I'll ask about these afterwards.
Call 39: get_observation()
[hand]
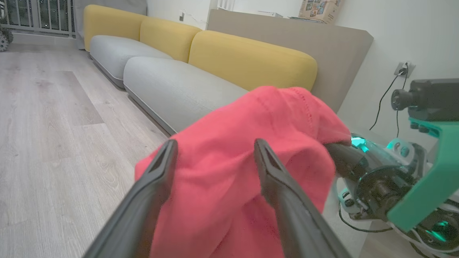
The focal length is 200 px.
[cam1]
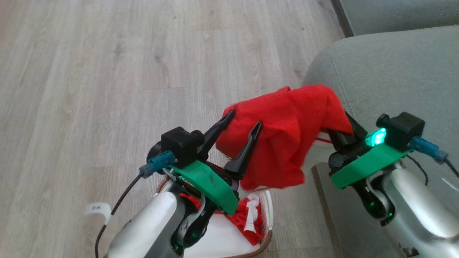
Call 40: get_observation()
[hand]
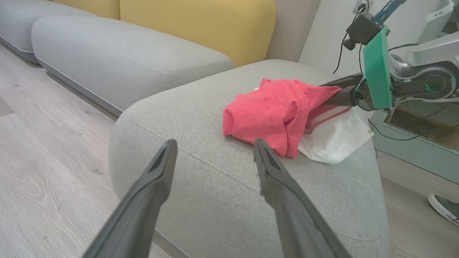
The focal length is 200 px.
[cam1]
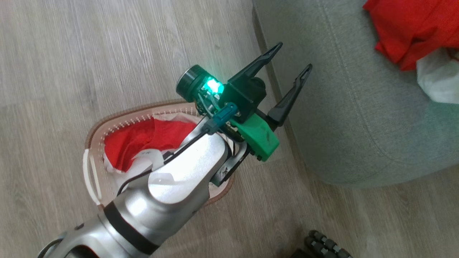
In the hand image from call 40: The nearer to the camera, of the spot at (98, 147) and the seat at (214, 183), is the seat at (214, 183).
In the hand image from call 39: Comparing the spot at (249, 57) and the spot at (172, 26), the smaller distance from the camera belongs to the spot at (249, 57).
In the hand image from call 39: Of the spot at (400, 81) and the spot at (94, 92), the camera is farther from the spot at (94, 92).
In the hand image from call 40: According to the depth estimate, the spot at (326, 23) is 123 centimetres from the camera.
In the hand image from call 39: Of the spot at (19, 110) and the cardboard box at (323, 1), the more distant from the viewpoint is the cardboard box at (323, 1).
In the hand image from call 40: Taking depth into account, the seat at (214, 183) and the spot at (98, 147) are 64 centimetres apart.
